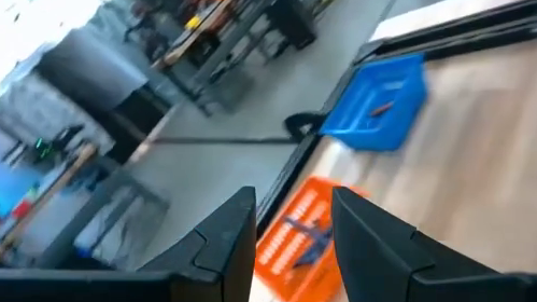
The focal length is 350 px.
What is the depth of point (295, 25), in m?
3.64
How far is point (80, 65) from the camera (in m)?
4.05
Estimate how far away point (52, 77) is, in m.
3.92
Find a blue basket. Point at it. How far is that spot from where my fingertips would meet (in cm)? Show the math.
Where the fingertips would meet: at (298, 205), depth ≈ 11.0 cm
Blue basket: at (389, 81), depth ≈ 57.7 cm
Forward = object depth - fingertip depth = 57.7 - 11.0 = 46.7 cm
Right of the fingertips ≈ 19.4 cm
Down from the fingertips ≈ -12.3 cm
Total distance = √(forward² + right² + down²) = √(46.7² + 19.4² + (-12.3)²) = 52.0 cm
